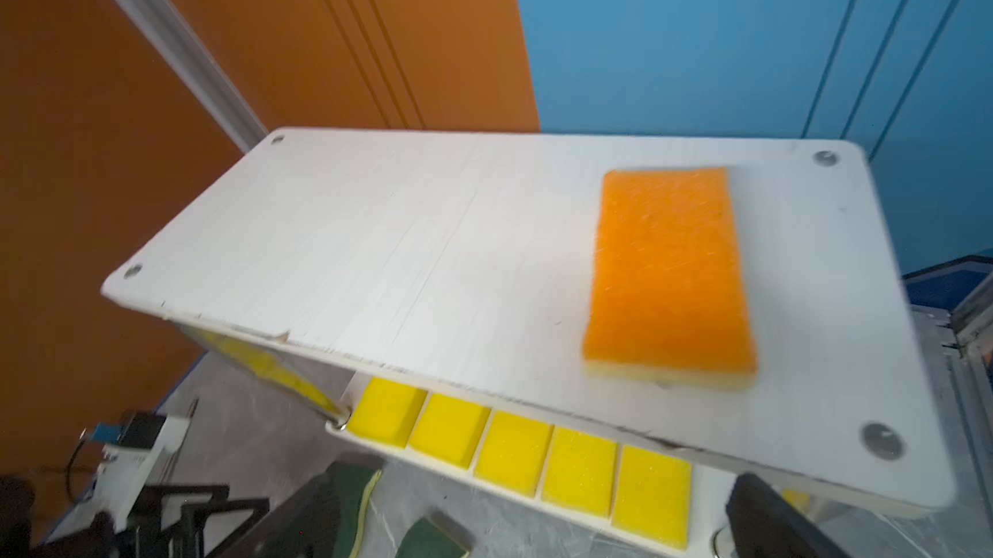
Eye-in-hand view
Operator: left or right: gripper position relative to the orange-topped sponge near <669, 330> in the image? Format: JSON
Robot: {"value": "left"}
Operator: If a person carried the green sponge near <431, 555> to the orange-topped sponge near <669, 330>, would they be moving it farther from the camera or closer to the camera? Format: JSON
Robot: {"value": "closer"}
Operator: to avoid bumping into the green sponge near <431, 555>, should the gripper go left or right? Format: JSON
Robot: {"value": "right"}
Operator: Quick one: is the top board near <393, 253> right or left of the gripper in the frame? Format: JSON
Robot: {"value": "left"}
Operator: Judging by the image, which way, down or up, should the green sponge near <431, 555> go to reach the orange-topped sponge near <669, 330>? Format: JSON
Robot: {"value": "up"}
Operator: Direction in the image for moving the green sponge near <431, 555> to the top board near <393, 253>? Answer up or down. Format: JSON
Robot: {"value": "up"}
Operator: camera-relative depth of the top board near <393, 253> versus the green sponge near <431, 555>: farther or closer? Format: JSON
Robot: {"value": "closer"}
